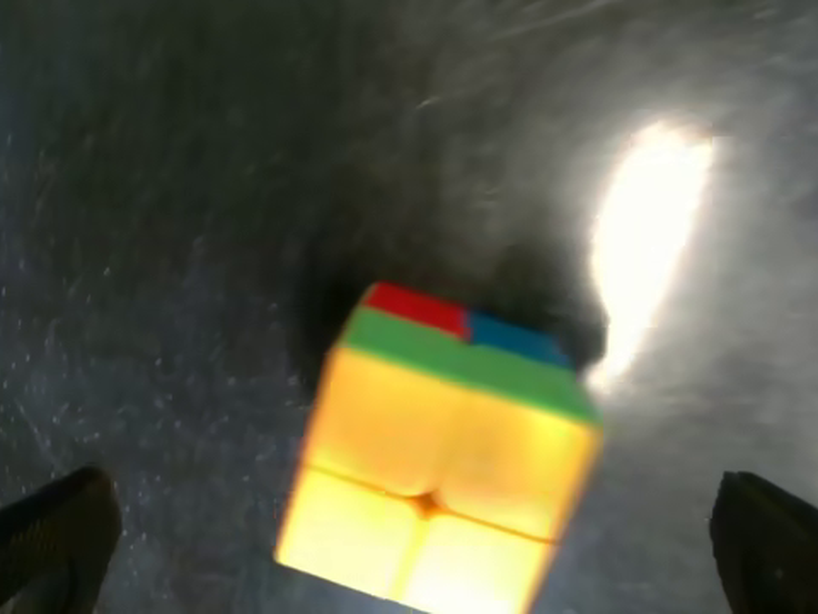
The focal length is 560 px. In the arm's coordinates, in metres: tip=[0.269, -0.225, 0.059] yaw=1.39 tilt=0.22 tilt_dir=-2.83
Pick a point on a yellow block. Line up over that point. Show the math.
Yellow block: at (348, 527)
Going straight down, the gripper lands at: (387, 465)
Error right in the picture ≈ -0.007 m
Error up in the picture ≈ -0.015 m
Picture right, in the arm's axes = (cos(yaw), sin(yaw)) = (cos(1.39), sin(1.39)) = (0.180, 0.984)
Picture up, in the arm's axes = (-sin(yaw), cos(yaw)) = (-0.984, 0.180)
Move = error right · picture right + error up · picture up = -0.007 · (0.180, 0.984) + (-0.015) · (-0.984, 0.180) = (0.013, -0.010) m
Goal = tip + move = (0.269, -0.225) + (0.013, -0.010) = (0.282, -0.235) m
Length of the move = √(0.013² + (-0.010)²) = 0.016 m
Already lined up (within 0.02 m)? 0.016 < 0.02, so yes
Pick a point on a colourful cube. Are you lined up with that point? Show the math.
Colourful cube: at (455, 434)
Going straight down, the gripper lands at: (387, 465)
Error right in the picture ≈ 0.013 m
Error up in the picture ≈ 0.007 m
Picture right, in the arm's axes = (cos(yaw), sin(yaw)) = (cos(1.39), sin(1.39)) = (0.180, 0.984)
Picture up, in the arm's axes = (-sin(yaw), cos(yaw)) = (-0.984, 0.180)
Move = error right · picture right + error up · picture up = 0.013 · (0.180, 0.984) + 0.007 · (-0.984, 0.180) = (-0.005, 0.014) m
Goal = tip + move = (0.269, -0.225) + (-0.005, 0.014) = (0.264, -0.211) m
Length of the move = √((-0.005)² + 0.014²) = 0.015 m
Lined up (within 0.02 m)? 0.015 < 0.02, so yes
